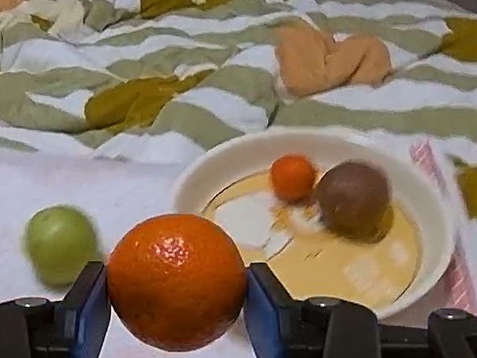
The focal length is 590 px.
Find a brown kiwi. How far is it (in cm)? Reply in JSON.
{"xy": [353, 194], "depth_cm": 39.0}
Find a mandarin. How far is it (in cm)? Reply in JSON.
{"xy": [175, 272], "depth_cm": 12.8}
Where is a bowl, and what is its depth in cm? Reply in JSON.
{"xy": [249, 155], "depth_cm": 46.4}
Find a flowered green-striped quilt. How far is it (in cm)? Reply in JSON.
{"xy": [114, 56], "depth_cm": 108.8}
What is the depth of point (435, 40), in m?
1.04
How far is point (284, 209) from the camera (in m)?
0.43
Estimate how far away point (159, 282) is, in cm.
12.7
